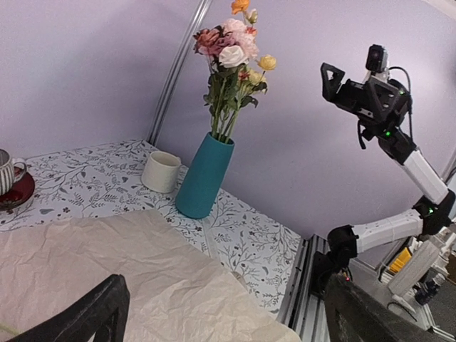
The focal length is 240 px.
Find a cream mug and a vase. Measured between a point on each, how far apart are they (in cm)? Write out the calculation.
Cream mug: at (159, 177), depth ≈ 63.2 cm
Vase: at (197, 195), depth ≈ 58.2 cm
Difference across the image ≈ 11.5 cm
Depth difference = 63.2 - 58.2 = 5.0 cm
Straight-line distance = √(difference across the image² + depth difference²) = √(11.5² + 5.0²) = 12.5 cm
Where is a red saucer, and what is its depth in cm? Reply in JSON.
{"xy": [23, 189], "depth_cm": 39.0}
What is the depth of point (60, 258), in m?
0.33
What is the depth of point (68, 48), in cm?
46.1
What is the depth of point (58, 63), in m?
0.46
